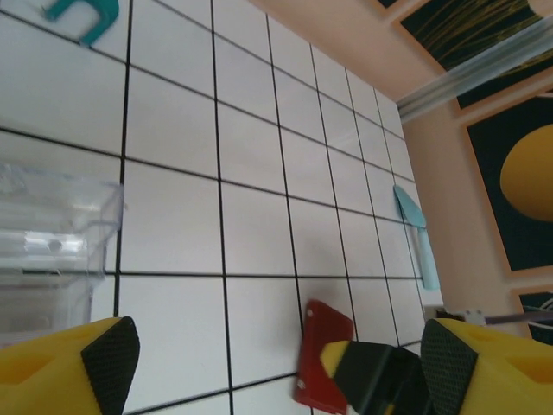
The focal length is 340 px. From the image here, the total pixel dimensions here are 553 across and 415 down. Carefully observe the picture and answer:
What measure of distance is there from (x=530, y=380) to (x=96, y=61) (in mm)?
357

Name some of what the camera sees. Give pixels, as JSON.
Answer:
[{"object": "clear tray", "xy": [47, 233]}]

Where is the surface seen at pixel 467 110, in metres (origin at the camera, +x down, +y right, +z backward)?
(-0.213, 0.414, -0.727)

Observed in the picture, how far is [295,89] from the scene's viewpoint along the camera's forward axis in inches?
20.12

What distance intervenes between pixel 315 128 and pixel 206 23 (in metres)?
0.21

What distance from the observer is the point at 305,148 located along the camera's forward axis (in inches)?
18.99

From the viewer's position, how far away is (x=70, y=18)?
0.30 m

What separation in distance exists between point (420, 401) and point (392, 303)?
256mm

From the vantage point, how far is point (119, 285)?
262 millimetres

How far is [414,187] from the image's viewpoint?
70.7cm

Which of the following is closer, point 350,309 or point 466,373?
point 466,373

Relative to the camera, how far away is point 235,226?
14.00 inches

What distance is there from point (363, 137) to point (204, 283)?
426 mm

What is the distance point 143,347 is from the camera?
26.0 centimetres

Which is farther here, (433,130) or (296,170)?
(433,130)

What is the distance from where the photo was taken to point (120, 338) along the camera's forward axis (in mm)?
84

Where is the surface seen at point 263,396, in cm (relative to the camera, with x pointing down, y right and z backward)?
(17.5, -1.0, -31.9)
